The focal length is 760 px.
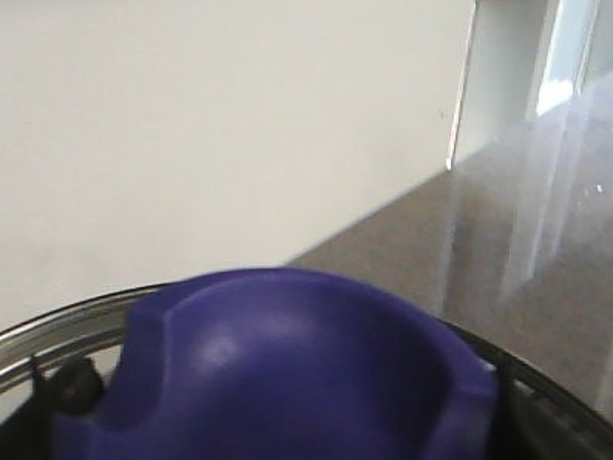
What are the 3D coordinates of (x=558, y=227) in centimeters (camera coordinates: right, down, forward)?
(22.1, -0.2, 67.7)

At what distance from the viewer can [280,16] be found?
1.604ft

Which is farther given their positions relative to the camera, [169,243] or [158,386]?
[169,243]

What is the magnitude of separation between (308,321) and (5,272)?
1.018ft

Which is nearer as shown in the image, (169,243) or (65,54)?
(65,54)

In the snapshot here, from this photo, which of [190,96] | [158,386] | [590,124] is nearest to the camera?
[158,386]

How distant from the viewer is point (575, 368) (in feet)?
1.671

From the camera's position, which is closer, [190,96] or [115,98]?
[115,98]

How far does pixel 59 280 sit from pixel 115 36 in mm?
136

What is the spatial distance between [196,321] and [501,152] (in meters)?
0.742

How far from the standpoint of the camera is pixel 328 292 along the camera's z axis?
0.396ft

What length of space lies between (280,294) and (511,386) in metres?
0.037

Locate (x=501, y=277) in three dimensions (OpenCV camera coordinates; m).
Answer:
(0.151, 0.036, 0.600)

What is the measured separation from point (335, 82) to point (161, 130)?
6.76 inches

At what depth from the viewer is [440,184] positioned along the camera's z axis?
733mm

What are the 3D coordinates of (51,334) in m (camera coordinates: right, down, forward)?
(-0.074, 0.030, 0.220)

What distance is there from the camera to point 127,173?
16.92 inches

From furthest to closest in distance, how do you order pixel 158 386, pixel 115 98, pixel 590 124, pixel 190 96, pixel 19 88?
pixel 590 124, pixel 190 96, pixel 115 98, pixel 19 88, pixel 158 386

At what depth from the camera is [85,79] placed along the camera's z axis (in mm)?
386

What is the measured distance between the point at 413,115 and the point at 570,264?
0.183 meters

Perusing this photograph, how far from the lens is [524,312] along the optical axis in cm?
56.1

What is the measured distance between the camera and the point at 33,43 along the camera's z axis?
13.98 inches

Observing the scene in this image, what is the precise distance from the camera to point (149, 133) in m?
0.433
